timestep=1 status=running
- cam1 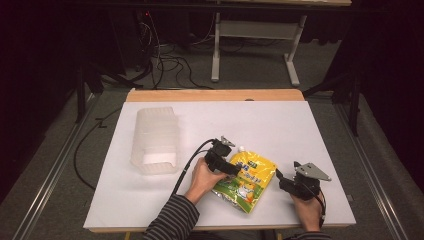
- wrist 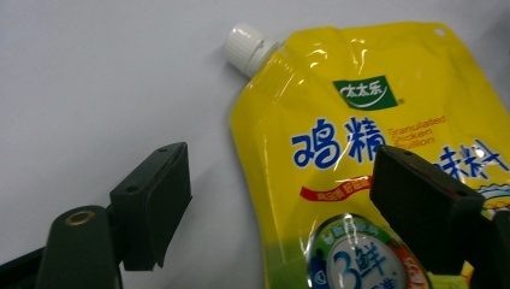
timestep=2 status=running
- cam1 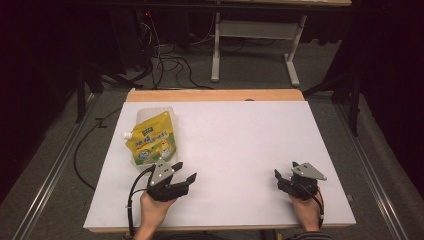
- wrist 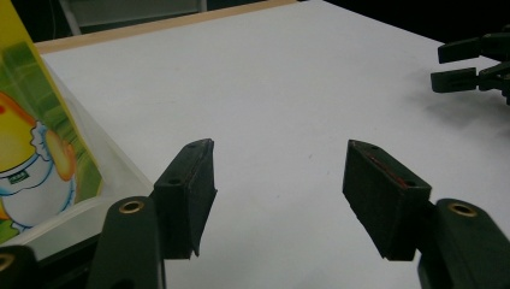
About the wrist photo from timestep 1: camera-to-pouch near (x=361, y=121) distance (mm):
124
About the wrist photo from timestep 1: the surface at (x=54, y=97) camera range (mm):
115
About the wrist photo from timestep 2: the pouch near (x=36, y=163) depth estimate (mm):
124
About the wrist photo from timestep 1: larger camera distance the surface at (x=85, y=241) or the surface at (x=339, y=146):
surface at (x=339, y=146)
